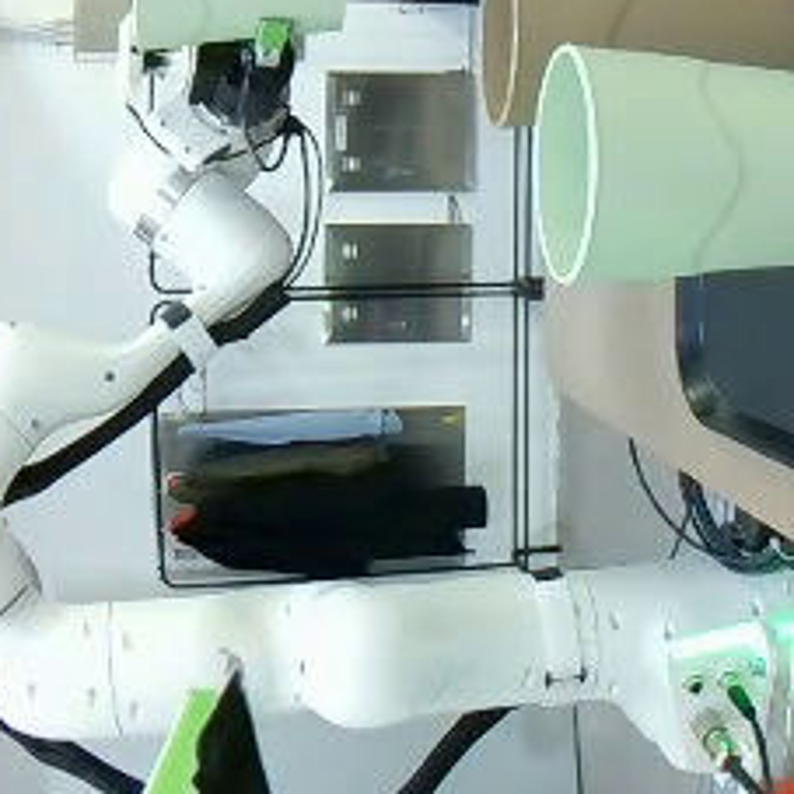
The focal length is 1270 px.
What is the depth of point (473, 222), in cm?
430.7
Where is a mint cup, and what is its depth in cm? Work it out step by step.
Position in the image: (683, 166)
Edges: (757, 68), (757, 267)
Span in the image = 267 - 68 = 199 px
True span ~ 7.2 cm
Distance = focal length * true span / span in the image = 1270 * 7.2 / 199 = 45.9 cm
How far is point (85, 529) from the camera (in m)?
4.108
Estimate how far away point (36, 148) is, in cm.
401.2
